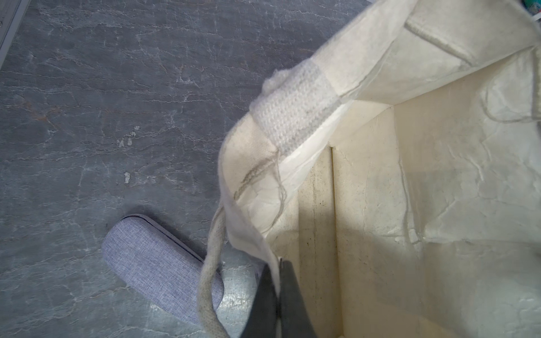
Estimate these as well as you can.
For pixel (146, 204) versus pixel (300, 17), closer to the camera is pixel (146, 204).
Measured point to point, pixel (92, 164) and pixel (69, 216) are 6.5cm apart.
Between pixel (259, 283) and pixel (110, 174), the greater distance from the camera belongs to pixel (110, 174).
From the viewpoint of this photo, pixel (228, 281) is 27.8cm away.
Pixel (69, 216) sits 23.9cm from the camera.
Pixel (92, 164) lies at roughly 25.4cm from the camera.
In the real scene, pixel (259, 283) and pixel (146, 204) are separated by 25.4cm, point to point.
